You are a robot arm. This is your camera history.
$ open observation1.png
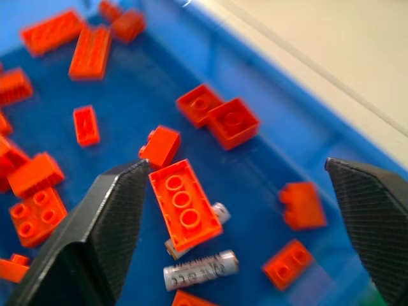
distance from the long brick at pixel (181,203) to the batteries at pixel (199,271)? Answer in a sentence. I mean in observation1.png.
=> Measured point to point, the long brick at pixel (181,203) and the batteries at pixel (199,271) are 4.4 centimetres apart.
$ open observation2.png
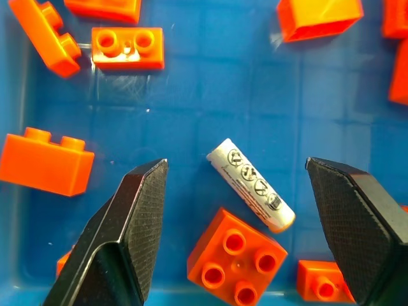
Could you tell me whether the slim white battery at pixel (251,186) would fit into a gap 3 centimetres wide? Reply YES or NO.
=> YES
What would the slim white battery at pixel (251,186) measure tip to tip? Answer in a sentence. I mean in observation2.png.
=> Taking its longest dimension, the slim white battery at pixel (251,186) measures about 5.2 centimetres.
